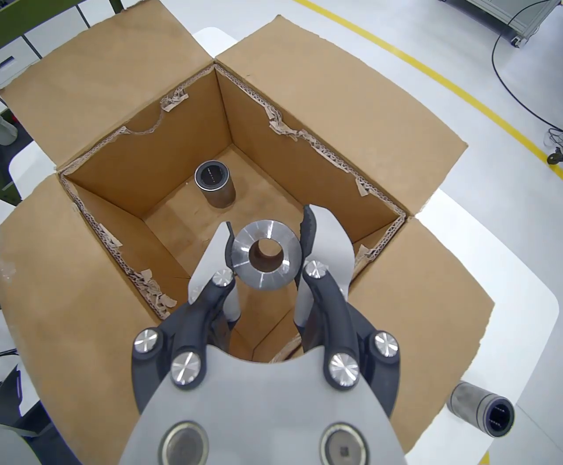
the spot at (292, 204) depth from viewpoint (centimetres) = 36.6
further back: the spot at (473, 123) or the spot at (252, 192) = spot at (473, 123)
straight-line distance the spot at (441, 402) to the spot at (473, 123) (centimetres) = 182.5
